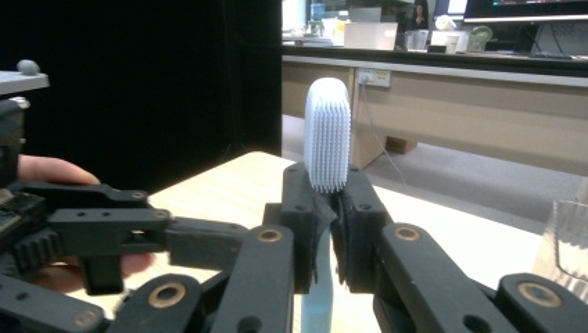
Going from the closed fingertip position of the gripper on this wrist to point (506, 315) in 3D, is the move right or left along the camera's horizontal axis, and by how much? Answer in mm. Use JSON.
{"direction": "right", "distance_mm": 30}

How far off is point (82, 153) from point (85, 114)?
14.2cm

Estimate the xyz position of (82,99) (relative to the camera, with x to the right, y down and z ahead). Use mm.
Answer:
(-738, -240, 1046)

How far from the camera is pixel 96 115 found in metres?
1.09

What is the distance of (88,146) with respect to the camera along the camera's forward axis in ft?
3.59

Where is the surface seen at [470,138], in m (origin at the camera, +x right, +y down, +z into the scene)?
(0.827, -0.138, 1.392)

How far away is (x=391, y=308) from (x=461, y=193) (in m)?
1.87

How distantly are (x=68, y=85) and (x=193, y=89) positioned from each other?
0.48m

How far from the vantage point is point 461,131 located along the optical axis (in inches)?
55.51

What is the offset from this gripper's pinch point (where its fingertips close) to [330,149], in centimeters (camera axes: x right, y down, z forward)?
(0.2, -1.4, -2.4)

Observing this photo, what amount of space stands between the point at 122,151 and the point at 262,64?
69.8 cm

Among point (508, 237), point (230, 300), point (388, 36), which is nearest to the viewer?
point (230, 300)

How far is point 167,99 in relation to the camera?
50.80 inches

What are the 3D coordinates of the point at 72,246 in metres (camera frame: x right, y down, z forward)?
(-0.101, 0.036, 0.137)

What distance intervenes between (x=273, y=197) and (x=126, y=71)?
0.97 m

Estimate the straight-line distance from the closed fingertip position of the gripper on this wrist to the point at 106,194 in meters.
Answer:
0.11

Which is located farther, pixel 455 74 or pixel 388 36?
pixel 388 36

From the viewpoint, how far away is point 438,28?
1.69 metres

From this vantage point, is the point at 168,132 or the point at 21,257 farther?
the point at 168,132

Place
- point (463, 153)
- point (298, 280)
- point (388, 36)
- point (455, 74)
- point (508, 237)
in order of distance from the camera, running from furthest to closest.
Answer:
point (463, 153) → point (388, 36) → point (455, 74) → point (508, 237) → point (298, 280)

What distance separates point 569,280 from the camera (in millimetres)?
190

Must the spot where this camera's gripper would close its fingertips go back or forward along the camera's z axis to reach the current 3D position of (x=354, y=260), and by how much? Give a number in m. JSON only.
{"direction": "back", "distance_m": 0.033}

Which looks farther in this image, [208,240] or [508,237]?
[508,237]

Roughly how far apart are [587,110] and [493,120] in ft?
0.96

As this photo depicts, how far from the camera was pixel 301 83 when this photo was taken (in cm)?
183.7

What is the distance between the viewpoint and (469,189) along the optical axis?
5.677 feet

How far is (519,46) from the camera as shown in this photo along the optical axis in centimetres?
163.4
